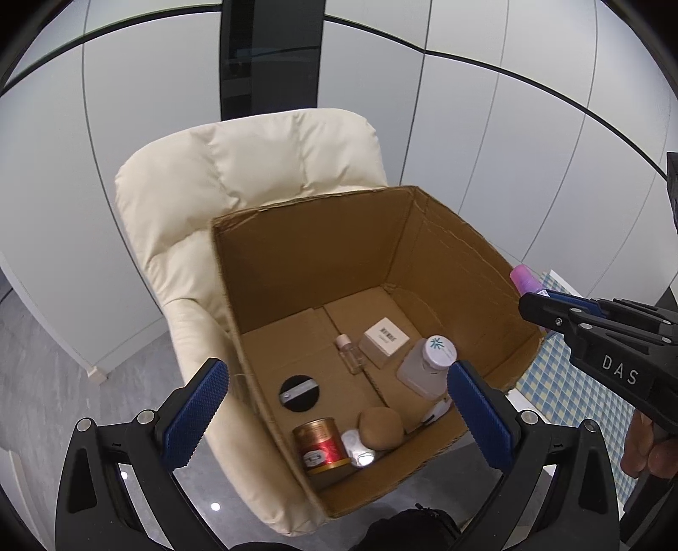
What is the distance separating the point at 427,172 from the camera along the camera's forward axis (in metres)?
1.368

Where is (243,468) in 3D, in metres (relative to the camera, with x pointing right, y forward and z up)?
(-0.084, 0.182, -0.162)

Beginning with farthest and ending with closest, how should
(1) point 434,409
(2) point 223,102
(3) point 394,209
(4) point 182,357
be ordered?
1. (2) point 223,102
2. (3) point 394,209
3. (1) point 434,409
4. (4) point 182,357

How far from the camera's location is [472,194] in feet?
4.061

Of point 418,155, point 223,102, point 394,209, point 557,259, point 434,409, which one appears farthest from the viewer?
point 418,155

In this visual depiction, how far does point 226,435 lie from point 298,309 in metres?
0.253

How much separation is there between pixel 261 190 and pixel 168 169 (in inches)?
6.74

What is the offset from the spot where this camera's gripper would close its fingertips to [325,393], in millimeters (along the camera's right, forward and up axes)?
(-17, 220, -117)

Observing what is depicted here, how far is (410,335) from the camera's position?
44.0 centimetres

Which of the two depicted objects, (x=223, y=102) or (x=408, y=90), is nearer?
(x=223, y=102)

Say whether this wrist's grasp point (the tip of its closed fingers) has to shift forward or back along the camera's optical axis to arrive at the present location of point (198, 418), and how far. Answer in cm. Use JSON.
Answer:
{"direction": "back", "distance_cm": 5.3}

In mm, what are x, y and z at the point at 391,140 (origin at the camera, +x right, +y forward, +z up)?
(296, 1225, 793)

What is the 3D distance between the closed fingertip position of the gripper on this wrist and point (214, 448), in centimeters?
17.9

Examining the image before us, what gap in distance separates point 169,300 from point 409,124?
1481 millimetres

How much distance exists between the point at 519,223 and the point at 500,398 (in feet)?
4.693

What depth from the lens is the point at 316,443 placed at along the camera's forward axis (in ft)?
0.867

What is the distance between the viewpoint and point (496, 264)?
11.15 inches

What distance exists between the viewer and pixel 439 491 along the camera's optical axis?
0.559m

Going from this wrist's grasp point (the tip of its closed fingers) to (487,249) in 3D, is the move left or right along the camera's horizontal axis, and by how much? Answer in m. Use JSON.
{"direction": "right", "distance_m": 0.192}

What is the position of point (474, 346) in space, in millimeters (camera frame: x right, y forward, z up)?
(206, 346, -88)

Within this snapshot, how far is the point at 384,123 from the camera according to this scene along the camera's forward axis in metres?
1.101

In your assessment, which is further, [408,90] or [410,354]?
[408,90]

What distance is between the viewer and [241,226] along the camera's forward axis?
268mm

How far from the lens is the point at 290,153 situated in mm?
429

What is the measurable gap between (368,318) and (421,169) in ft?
4.215

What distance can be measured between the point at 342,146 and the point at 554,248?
126.1cm
